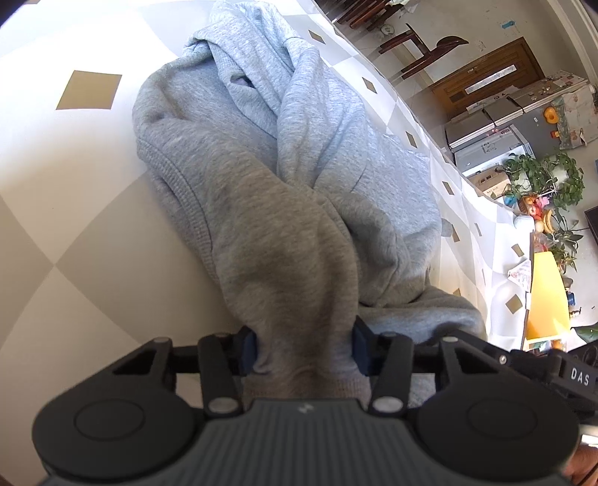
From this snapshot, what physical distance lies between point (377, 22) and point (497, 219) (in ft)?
9.847

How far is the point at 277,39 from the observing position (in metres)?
0.219

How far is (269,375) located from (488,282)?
29.07 inches

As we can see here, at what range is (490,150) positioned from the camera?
6.186ft

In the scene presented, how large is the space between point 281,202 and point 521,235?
0.909 meters

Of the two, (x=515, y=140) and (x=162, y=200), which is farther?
(x=515, y=140)

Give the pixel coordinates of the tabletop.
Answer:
(45,194)

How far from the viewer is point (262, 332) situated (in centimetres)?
12.7

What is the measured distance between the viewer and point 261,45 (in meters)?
0.196

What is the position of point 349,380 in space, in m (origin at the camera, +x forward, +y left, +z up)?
(0.132, -0.023, -0.063)

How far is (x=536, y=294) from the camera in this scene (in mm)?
598

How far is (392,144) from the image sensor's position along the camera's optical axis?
0.319 m

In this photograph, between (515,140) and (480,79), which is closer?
(515,140)

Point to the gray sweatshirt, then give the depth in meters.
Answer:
(284, 209), 0.135 meters

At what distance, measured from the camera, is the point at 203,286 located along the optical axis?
147 millimetres

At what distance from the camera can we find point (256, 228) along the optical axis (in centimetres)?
12.8

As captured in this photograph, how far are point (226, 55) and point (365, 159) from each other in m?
0.157

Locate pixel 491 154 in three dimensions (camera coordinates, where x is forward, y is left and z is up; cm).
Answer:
(183.0, -155.8, 86.2)

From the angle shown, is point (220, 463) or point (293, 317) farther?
point (293, 317)
